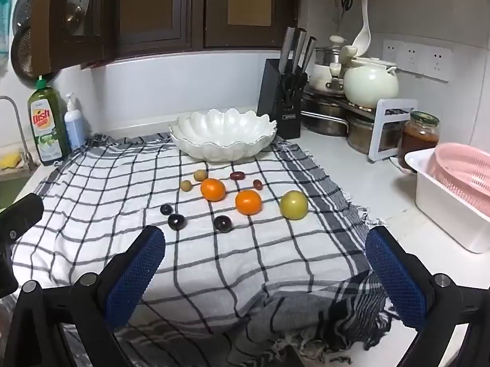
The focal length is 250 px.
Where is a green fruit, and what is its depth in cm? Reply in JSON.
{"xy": [293, 204], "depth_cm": 39.3}
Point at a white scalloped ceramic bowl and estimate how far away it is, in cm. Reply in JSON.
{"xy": [216, 136], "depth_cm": 72.2}
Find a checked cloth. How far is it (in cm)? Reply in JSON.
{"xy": [227, 301], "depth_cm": 28.0}
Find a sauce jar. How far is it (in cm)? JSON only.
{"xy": [422, 127], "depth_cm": 52.1}
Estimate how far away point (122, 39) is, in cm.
70.5
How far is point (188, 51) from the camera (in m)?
0.76
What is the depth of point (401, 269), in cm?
7.3
